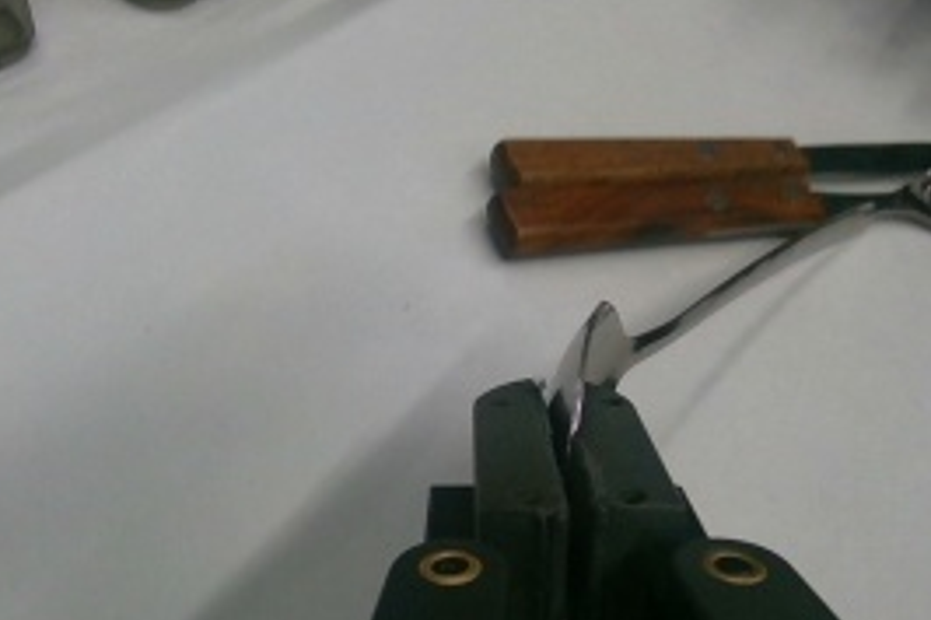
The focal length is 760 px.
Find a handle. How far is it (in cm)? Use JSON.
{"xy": [586, 215], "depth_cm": 18.7}
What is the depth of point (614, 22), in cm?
25.4
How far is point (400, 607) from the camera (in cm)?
6.6
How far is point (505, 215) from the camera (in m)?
0.181
